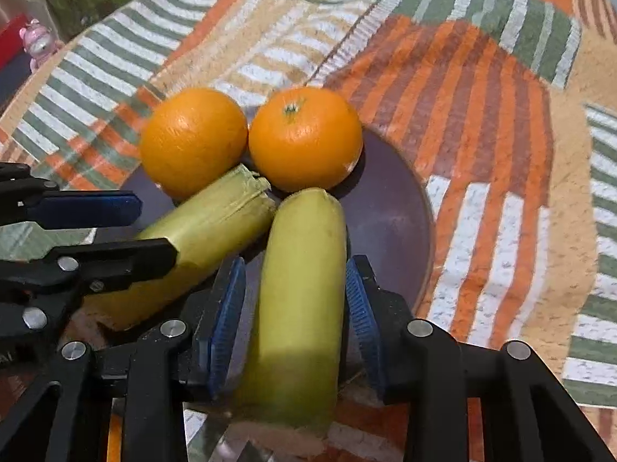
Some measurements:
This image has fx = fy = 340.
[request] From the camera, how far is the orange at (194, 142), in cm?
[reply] 16.2 cm
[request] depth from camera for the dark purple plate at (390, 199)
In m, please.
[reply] 0.171 m
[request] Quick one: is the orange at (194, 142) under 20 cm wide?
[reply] yes
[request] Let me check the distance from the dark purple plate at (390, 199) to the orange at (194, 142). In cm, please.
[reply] 10.4 cm
